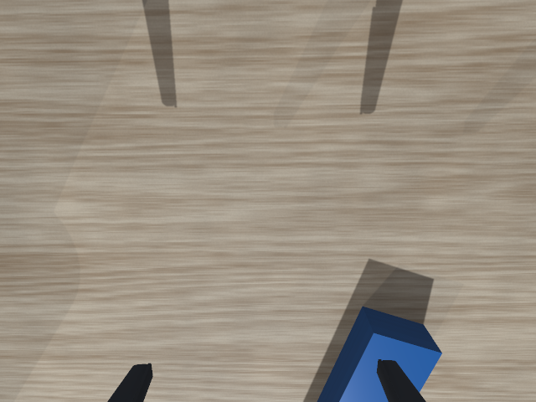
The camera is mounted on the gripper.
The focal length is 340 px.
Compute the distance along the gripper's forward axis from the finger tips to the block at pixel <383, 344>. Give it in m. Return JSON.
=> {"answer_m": 0.041}
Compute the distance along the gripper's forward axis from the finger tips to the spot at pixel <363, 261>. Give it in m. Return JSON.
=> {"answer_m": 0.065}
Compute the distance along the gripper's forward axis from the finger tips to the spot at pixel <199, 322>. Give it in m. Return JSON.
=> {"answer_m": 0.067}
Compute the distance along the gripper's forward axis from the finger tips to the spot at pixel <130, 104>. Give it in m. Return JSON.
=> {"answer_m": 0.070}
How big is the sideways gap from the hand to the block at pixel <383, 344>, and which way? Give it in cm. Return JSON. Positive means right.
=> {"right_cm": 6.0}
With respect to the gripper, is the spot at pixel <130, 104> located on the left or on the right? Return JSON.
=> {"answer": "left"}
